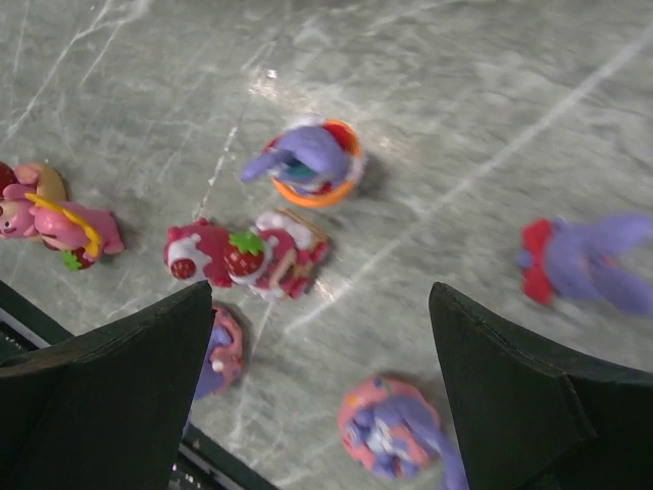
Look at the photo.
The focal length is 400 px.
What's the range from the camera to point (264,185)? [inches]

10.8

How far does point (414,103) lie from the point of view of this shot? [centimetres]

24.4

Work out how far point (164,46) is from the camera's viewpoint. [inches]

11.5

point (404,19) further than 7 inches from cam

Yes

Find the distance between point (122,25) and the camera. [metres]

0.300

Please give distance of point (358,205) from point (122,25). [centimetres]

22.9

